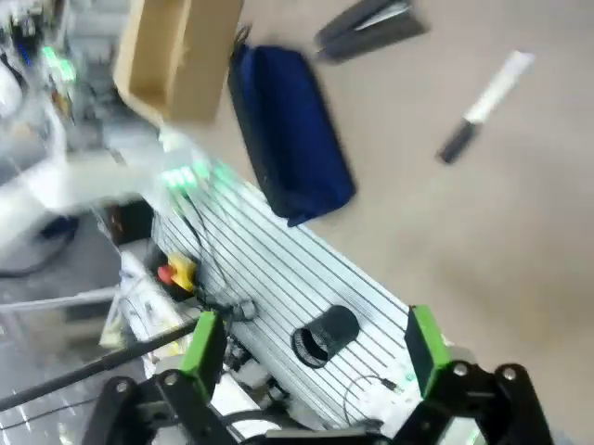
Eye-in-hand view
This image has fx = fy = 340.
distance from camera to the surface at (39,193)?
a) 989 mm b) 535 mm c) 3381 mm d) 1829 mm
b)
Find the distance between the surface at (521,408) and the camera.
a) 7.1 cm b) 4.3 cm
a)
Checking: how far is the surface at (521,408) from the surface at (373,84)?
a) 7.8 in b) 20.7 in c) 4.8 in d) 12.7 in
d)
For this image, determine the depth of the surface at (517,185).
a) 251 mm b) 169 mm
a)
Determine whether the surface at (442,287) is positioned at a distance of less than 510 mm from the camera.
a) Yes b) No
a)
